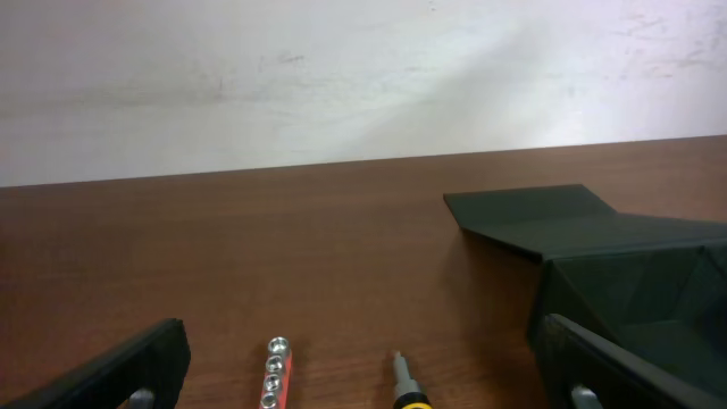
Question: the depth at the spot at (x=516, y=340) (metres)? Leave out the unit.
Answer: 0.304

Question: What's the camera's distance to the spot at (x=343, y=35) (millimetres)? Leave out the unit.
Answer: 545

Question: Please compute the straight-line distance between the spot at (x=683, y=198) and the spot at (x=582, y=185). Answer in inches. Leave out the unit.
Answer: 4.9

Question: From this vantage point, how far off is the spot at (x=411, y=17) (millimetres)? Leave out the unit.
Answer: 543

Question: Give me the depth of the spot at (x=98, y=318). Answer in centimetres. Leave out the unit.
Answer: 33.3

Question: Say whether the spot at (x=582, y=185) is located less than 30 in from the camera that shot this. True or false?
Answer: true

